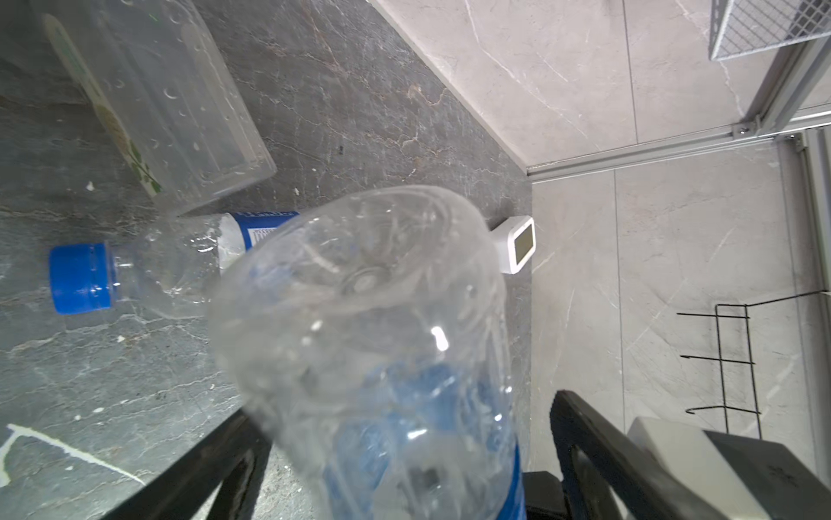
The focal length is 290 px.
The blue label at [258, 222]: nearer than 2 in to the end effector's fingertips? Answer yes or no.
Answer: No
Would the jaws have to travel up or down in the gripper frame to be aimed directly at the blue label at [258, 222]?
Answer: Up
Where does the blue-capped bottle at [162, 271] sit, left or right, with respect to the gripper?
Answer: Left
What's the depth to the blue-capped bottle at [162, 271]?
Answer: Around 7.0 in
